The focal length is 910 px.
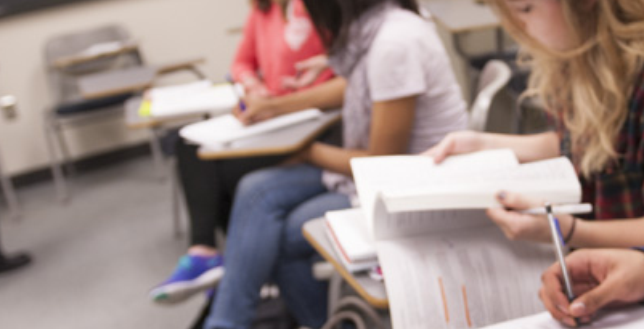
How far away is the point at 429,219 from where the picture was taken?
1459mm

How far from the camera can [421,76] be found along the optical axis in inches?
89.1

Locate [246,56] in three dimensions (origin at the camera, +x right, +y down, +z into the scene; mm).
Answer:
(-278, -405, 3472)

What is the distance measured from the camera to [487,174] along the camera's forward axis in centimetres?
145

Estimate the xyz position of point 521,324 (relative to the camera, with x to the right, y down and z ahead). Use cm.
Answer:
(25, 20, 115)

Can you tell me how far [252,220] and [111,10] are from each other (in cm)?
330

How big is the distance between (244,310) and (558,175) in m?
1.37

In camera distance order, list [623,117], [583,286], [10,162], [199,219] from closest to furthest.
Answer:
1. [583,286]
2. [623,117]
3. [199,219]
4. [10,162]

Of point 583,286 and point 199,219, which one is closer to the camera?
point 583,286

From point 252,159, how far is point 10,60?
2922mm

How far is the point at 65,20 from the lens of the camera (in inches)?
214

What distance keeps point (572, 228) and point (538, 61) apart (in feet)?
1.35

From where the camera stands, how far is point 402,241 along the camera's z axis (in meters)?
1.45

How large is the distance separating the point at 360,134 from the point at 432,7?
2178 mm

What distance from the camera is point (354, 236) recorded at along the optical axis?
1.61 m

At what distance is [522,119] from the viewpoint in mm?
3360

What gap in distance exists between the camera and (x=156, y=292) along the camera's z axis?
284cm

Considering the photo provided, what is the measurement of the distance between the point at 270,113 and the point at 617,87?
1.31 meters

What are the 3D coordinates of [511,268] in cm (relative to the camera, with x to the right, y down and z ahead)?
(28, 16, 135)

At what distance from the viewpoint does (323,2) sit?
2.41 metres

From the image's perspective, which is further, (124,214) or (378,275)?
(124,214)

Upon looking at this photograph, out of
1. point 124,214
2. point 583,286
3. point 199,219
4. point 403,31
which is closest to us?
point 583,286

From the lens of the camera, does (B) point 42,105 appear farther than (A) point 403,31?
Yes
